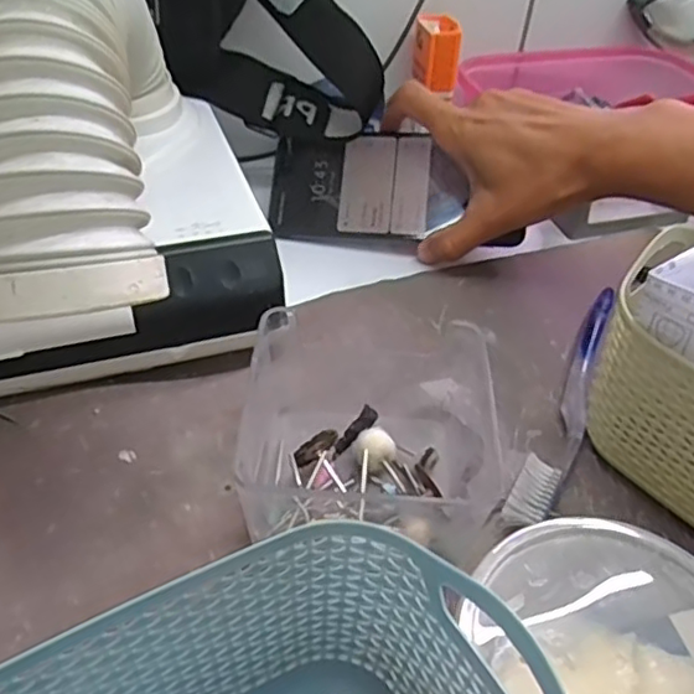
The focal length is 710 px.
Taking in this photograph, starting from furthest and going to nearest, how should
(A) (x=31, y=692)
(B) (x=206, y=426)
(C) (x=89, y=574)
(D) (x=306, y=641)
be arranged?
(B) (x=206, y=426)
(C) (x=89, y=574)
(D) (x=306, y=641)
(A) (x=31, y=692)

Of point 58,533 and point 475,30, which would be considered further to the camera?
point 475,30

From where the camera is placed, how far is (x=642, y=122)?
13.98 inches

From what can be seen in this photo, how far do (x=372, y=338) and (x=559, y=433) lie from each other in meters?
0.107

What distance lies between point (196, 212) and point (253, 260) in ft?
0.134

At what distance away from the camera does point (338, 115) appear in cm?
47.0

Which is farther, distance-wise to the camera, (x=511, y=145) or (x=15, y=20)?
(x=511, y=145)

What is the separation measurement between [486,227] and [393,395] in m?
0.121

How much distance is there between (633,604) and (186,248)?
247mm

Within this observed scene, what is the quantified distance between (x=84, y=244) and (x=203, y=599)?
11.4 cm

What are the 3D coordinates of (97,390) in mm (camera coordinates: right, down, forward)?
(-119, 21, 341)

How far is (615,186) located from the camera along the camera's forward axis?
36.3 cm

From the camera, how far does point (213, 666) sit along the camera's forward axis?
22.7cm

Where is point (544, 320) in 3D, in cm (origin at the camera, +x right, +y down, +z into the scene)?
(11.5, -1.5, 41.4)

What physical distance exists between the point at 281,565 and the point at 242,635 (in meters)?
0.031

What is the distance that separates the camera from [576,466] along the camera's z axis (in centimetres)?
33.7

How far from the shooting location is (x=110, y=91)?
24.0 centimetres

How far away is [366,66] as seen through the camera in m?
0.444

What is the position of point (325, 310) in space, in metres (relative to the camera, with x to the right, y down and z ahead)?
(-0.012, -0.020, 0.399)

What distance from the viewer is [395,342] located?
0.387 metres

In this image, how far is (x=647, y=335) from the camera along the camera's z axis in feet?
0.920

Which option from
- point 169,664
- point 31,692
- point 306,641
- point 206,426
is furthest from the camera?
point 206,426

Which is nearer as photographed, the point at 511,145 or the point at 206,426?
the point at 206,426
